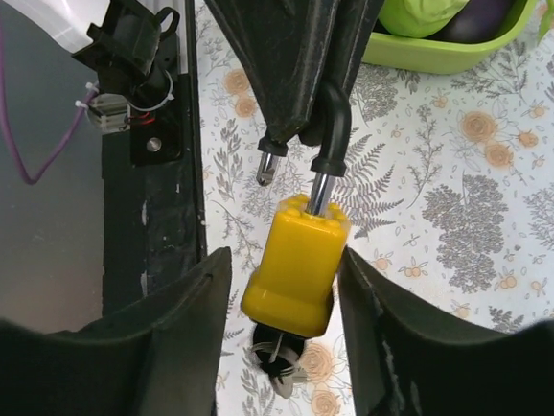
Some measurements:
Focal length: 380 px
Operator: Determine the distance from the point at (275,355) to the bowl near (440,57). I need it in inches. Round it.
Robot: 15 in
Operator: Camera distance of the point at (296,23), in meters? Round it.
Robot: 0.11 m
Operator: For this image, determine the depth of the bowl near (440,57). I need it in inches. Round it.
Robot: 16 in
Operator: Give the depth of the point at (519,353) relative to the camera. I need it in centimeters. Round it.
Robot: 4 cm
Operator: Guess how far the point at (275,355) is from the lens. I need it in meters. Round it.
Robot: 0.13 m
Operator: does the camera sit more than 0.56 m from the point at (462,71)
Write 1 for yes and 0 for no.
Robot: 0
